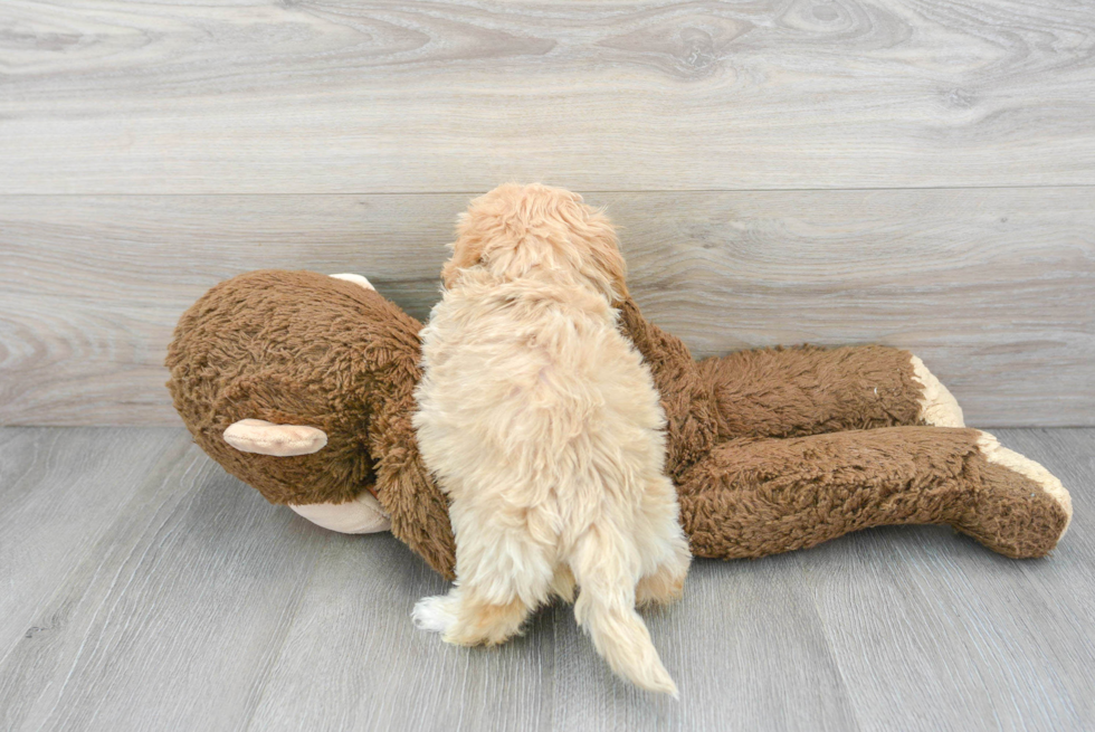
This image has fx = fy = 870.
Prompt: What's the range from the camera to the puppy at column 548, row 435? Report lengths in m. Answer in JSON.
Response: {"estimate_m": 0.548}

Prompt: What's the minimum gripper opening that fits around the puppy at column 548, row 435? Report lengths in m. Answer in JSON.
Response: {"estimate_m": 0.161}

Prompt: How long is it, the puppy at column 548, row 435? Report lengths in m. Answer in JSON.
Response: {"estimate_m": 0.330}

